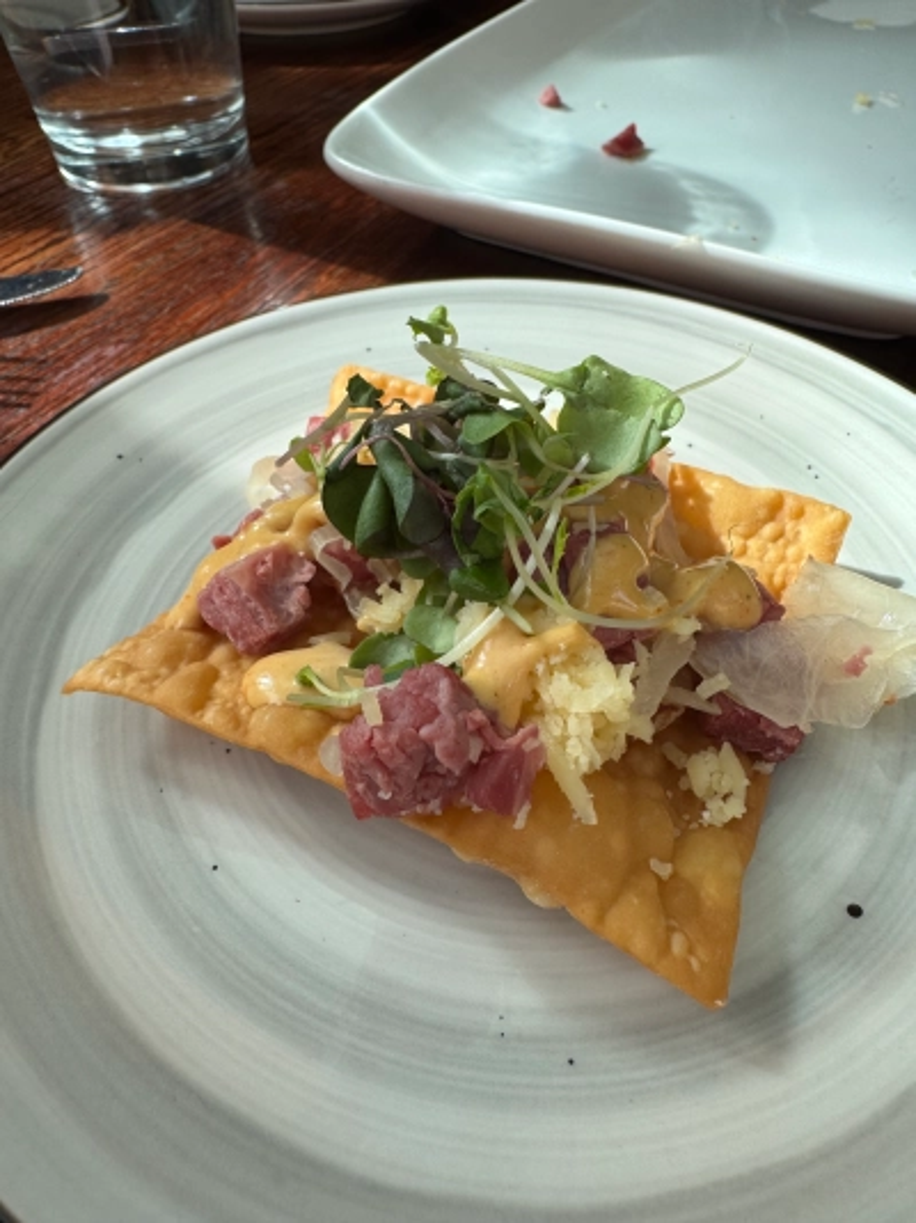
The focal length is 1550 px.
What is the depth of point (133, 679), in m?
0.240
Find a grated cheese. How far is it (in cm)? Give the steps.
Location: (585, 717)
Opposite edges: (585, 642), (585, 823)
Span in the image = 823 - 642 = 181 px
Physical span ≈ 2.6 cm
Depth = focal length × physical span / span in the image = 1550 × 2.6 / 181 = 22.3 cm
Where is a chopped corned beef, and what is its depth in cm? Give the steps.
Location: (436, 752)
Opposite edges: (340, 740), (543, 759)
Span in the image = √((543 - 340)² + (759 - 740)²) = 204 px
Physical span ≈ 2.9 cm
Depth = focal length × physical span / span in the image = 1550 × 2.9 / 204 = 22.0 cm
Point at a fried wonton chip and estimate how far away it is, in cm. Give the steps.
Location: (546, 855)
Opposite edges: (133, 635), (759, 807)
Span in the image = √((759 - 133)² + (807 - 635)²) = 649 px
Physical span ≈ 9.5 cm
Depth = focal length × physical span / span in the image = 1550 × 9.5 / 649 = 22.7 cm
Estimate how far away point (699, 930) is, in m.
0.214
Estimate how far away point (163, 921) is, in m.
0.219
